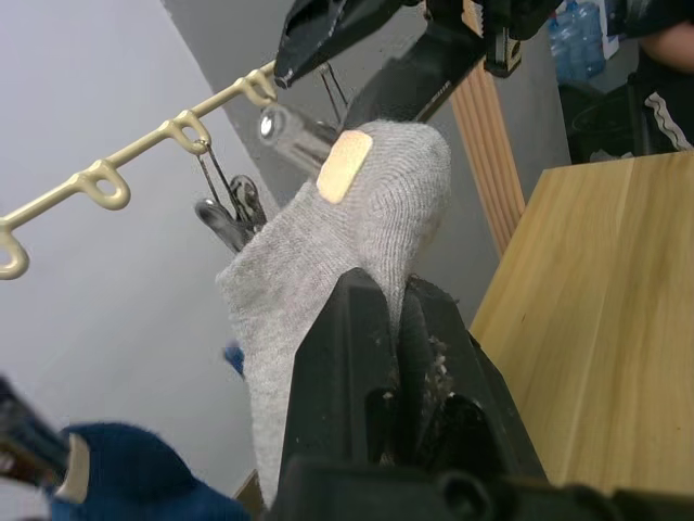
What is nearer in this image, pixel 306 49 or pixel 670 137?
pixel 306 49

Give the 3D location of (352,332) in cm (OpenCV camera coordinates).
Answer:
(0.1, 1.2, 7.0)

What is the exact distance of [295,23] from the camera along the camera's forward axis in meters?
0.142

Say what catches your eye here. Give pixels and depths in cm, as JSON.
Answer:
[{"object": "light grey sock", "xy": [336, 261], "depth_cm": 11.4}]

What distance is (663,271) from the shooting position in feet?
1.197

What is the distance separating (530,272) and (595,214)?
9.9 cm

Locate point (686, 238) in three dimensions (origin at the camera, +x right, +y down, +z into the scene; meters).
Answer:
(0.303, -0.020, 0.374)

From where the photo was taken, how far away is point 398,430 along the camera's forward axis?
69 millimetres

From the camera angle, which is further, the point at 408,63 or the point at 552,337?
the point at 552,337

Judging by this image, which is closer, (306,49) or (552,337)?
(306,49)

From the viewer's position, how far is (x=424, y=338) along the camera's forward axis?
0.237 feet

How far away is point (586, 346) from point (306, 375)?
35.9 cm

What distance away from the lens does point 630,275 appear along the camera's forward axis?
1.249 feet

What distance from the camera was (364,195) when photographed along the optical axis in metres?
0.105

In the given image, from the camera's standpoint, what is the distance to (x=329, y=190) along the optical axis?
12.1 cm

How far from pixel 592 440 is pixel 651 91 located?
0.823m

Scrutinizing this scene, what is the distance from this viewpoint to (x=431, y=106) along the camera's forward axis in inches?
5.78

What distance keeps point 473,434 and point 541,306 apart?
393mm
